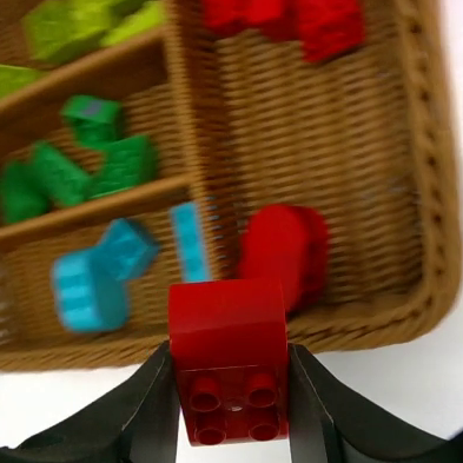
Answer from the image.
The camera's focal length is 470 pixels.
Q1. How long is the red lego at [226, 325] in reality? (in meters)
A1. about 0.048 metres

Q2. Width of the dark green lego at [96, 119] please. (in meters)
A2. about 0.040 metres

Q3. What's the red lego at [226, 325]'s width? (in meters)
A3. about 0.030 metres

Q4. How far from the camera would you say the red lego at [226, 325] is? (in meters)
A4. about 0.121 metres

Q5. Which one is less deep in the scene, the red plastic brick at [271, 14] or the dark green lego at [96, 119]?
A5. the red plastic brick

